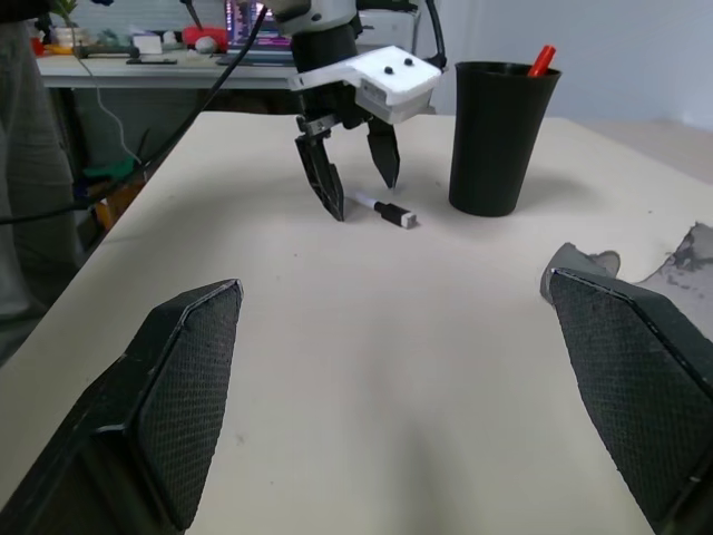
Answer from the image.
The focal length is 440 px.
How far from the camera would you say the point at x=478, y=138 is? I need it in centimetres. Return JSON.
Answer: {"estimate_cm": 34.2}
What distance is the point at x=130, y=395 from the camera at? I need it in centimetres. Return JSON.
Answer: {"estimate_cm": 5.8}
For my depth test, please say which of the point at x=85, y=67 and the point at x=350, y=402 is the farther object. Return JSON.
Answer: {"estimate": "point at x=85, y=67"}
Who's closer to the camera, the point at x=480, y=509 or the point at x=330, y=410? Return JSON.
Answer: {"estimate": "point at x=480, y=509"}
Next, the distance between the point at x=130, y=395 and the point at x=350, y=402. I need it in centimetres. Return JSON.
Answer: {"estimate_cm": 14.9}
